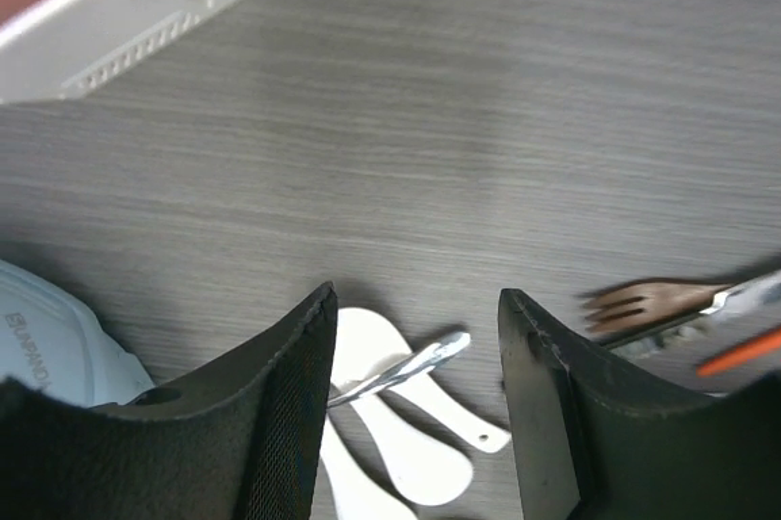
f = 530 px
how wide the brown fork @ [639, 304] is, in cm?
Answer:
roughly 2.2 cm
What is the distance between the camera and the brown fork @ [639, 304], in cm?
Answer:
Looks like 28.0 cm.
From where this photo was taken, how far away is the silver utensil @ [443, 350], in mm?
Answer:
It's 277 mm away.
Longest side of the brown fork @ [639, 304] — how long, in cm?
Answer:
It measures roughly 7.9 cm.
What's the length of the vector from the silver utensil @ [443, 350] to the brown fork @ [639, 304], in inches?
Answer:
The distance is about 4.2 in.
